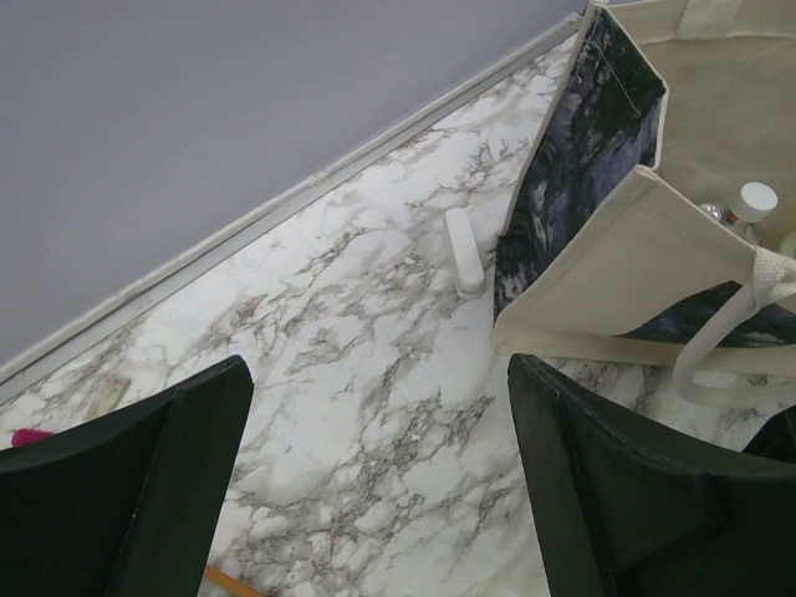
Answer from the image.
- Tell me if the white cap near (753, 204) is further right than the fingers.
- Yep
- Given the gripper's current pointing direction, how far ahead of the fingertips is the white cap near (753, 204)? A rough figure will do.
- 24 centimetres or so.
